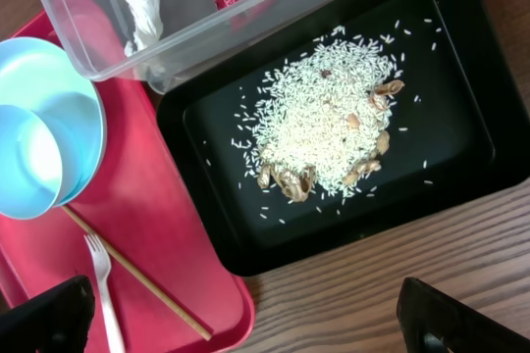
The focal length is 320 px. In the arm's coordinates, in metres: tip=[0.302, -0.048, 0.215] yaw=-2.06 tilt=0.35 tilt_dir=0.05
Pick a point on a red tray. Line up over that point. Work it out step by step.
Red tray: at (133, 204)
Where the gripper would land: (289, 184)
Gap right in the picture ≈ -0.172 m
Gap up in the picture ≈ -0.030 m
Picture right, in the arm's axes = (cos(yaw), sin(yaw)) = (cos(-2.06), sin(-2.06)) = (-0.470, -0.883)
Picture up, in the arm's axes = (-sin(yaw), cos(yaw)) = (0.883, -0.470)
Move = gap right × picture right + gap up × picture up = -0.172 × (-0.470, -0.883) + (-0.030) × (0.883, -0.470) = (0.054, 0.166) m
New position = tip + move = (0.302, -0.048) + (0.054, 0.166) = (0.356, 0.118) m
Length of the move = √(0.054² + 0.166²) = 0.175 m
Lined up already (within 0.02 m)? 0.175 ≥ 0.02, so no
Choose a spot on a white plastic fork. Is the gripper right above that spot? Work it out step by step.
White plastic fork: at (96, 248)
Where the gripper would land: (289, 184)
Gap right in the picture ≈ -0.219 m
Gap up in the picture ≈ -0.084 m
Picture right, in the arm's axes = (cos(yaw), sin(yaw)) = (cos(-2.06), sin(-2.06)) = (-0.470, -0.883)
Picture up, in the arm's axes = (-sin(yaw), cos(yaw)) = (0.883, -0.470)
Move = gap right × picture right + gap up × picture up = -0.219 × (-0.470, -0.883) + (-0.084) × (0.883, -0.470) = (0.029, 0.233) m
New position = tip + move = (0.302, -0.048) + (0.029, 0.233) = (0.331, 0.185) m
Length of the move = √(0.029² + 0.233²) = 0.235 m
Lined up (within 0.02 m)? 0.235 ≥ 0.02, so no
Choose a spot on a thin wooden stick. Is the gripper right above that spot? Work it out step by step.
Thin wooden stick: at (137, 275)
Where the gripper would land: (289, 184)
Gap right in the picture ≈ -0.170 m
Gap up in the picture ≈ -0.112 m
Picture right, in the arm's axes = (cos(yaw), sin(yaw)) = (cos(-2.06), sin(-2.06)) = (-0.470, -0.883)
Picture up, in the arm's axes = (-sin(yaw), cos(yaw)) = (0.883, -0.470)
Move = gap right × picture right + gap up × picture up = -0.170 × (-0.470, -0.883) + (-0.112) × (0.883, -0.470) = (-0.019, 0.203) m
New position = tip + move = (0.302, -0.048) + (-0.019, 0.203) = (0.283, 0.155) m
Length of the move = √((-0.019)² + 0.203²) = 0.204 m
Lined up (within 0.02 m)? 0.204 ≥ 0.02, so no
